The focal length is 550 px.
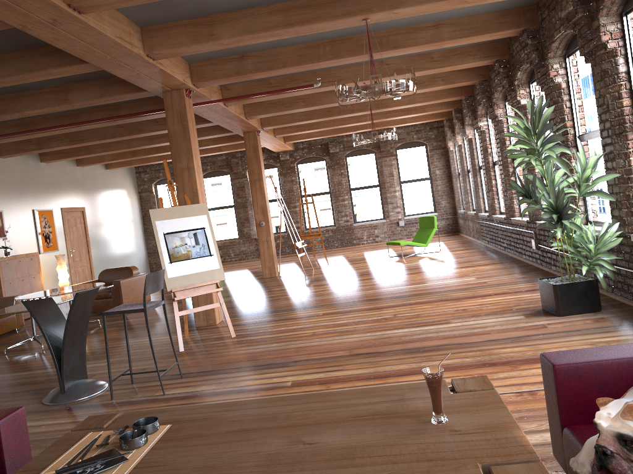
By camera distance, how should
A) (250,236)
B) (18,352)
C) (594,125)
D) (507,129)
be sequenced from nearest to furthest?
(594,125) < (18,352) < (507,129) < (250,236)

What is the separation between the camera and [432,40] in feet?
22.0

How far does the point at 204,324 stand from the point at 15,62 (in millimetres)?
3727

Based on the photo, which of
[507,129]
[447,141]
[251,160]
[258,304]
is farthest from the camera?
[447,141]

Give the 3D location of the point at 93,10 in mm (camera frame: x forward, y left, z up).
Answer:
(4330, 1767, 1596)

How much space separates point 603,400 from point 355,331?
13.0 ft

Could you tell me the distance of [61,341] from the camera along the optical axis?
479cm

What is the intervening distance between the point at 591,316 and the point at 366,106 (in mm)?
2992

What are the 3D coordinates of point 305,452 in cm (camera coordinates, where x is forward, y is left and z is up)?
(177, 4, -78)

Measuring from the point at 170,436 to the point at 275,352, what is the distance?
324cm

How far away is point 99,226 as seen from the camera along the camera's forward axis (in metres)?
14.1

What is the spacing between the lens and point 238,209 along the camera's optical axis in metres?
16.5

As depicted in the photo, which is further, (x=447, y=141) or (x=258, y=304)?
(x=447, y=141)

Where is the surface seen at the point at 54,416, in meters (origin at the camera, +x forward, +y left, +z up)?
(4.26, 2.04, -1.60)

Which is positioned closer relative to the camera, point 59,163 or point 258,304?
point 258,304

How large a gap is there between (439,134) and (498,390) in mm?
12879

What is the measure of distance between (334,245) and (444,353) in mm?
11684

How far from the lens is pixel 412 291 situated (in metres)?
7.58

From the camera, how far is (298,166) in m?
16.4

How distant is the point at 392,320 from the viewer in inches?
234

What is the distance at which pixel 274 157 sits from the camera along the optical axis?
16232 millimetres

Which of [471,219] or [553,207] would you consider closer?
[553,207]

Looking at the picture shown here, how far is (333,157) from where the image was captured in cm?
1597
